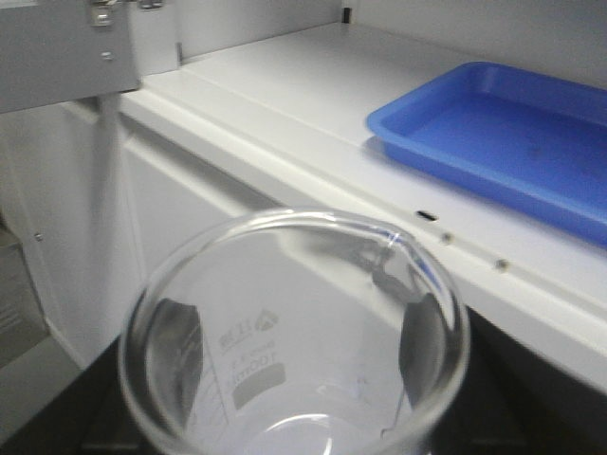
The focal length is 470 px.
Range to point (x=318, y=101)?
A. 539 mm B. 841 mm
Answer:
A
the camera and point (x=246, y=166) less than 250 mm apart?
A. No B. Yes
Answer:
A
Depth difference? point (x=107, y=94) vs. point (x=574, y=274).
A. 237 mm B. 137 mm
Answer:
A
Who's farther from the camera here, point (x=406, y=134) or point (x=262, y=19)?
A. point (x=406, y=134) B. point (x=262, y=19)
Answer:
B
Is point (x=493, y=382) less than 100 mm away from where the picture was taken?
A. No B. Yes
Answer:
B
